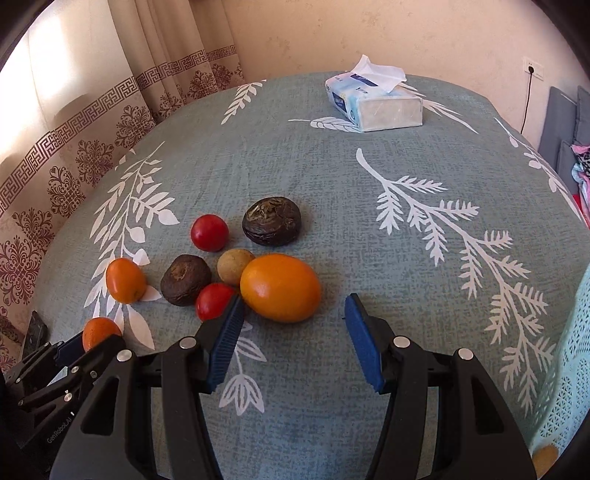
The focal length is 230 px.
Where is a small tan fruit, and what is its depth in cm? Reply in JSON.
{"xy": [234, 260], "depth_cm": 13.4}
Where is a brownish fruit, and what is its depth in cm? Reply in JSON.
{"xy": [187, 276], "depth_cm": 13.4}
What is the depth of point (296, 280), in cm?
11.1
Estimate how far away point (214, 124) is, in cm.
34.2
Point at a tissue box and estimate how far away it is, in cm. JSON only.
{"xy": [373, 109], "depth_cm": 21.0}
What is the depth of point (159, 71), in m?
0.420
